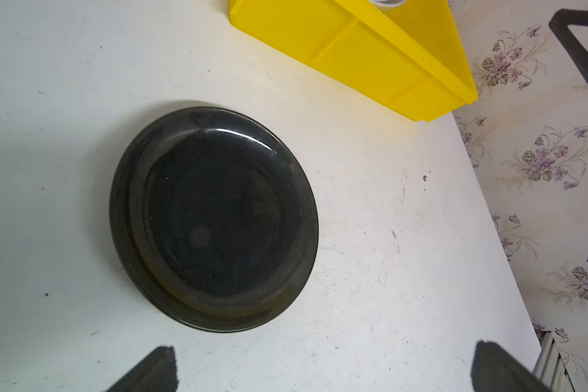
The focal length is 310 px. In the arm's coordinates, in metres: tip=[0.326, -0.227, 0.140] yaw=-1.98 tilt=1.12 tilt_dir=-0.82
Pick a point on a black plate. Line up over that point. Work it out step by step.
Black plate: pixel (212, 219)
Spot straight below the gripper: (181, 367)
Error right in the picture ~ 0.000 m
Error up in the picture ~ 0.086 m
Picture right, in the arm's axes = (cos(yaw), sin(yaw)) = (cos(-1.98), sin(-1.98)) = (-0.398, -0.917)
Picture up, in the arm's axes = (-sin(yaw), cos(yaw)) = (0.917, -0.398)
Move = error right * picture right + error up * picture up = 0.000 * (-0.398, -0.917) + 0.086 * (0.917, -0.398) = (0.079, -0.034) m
New position = tip + move = (0.326, -0.227) + (0.079, -0.034) = (0.405, -0.261) m
Length of the move = sqrt(0.079**2 + (-0.034)**2) = 0.086 m
Lined up already (within 0.02 m)? 0.086 >= 0.02, so no
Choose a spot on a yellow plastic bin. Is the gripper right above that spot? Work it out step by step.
Yellow plastic bin: pixel (351, 45)
Spot straight below the gripper: (181, 367)
Error right in the picture ~ 0.095 m
Error up in the picture ~ 0.283 m
Picture right, in the arm's axes = (cos(yaw), sin(yaw)) = (cos(-1.98), sin(-1.98)) = (-0.398, -0.917)
Picture up, in the arm's axes = (-sin(yaw), cos(yaw)) = (0.917, -0.398)
Move = error right * picture right + error up * picture up = 0.095 * (-0.398, -0.917) + 0.283 * (0.917, -0.398) = (0.222, -0.200) m
New position = tip + move = (0.326, -0.227) + (0.222, -0.200) = (0.548, -0.427) m
Length of the move = sqrt(0.222**2 + (-0.200)**2) = 0.299 m
Lined up (within 0.02 m)? 0.299 >= 0.02, so no
